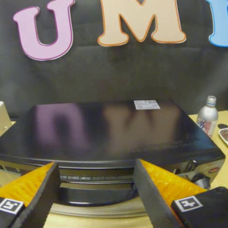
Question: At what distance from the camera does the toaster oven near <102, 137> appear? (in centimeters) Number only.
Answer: 22.4

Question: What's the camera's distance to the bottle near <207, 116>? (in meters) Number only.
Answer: 0.396

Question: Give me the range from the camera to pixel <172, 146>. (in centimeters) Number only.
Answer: 19.5

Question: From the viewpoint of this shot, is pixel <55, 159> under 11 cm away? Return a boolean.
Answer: false

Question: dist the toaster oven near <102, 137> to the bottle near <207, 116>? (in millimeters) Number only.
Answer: 333

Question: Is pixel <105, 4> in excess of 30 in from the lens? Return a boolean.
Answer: false

